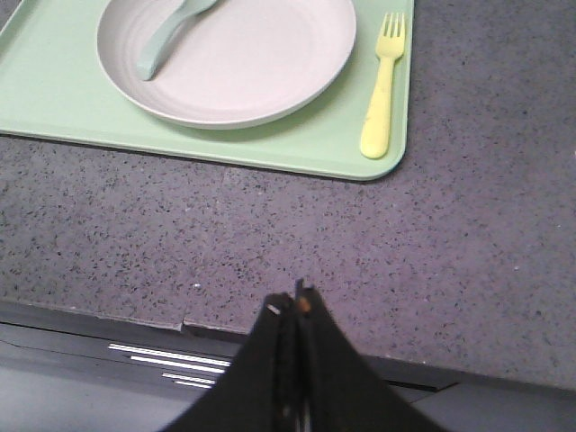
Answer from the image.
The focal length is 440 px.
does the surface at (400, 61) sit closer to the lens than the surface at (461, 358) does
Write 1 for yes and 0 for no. 0
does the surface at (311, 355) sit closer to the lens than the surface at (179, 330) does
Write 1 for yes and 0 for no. 1
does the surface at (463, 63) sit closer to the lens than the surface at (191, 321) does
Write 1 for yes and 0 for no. 0
